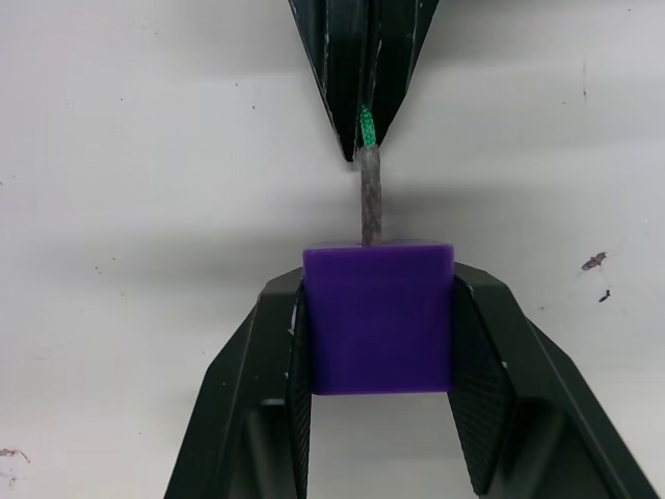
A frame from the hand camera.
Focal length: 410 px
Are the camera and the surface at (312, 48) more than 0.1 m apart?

No

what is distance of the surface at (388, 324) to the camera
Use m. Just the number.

0.078

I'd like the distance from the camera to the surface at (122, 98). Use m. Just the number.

0.106

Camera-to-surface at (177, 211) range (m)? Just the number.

0.105

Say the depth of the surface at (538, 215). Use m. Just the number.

0.107

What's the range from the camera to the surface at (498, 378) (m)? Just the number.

0.061

